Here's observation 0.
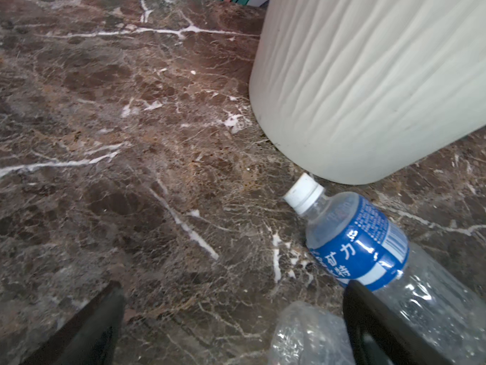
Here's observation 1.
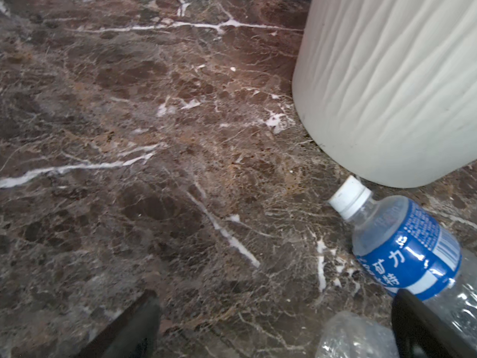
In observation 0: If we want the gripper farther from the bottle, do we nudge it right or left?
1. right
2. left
2
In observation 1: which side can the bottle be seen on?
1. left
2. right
2
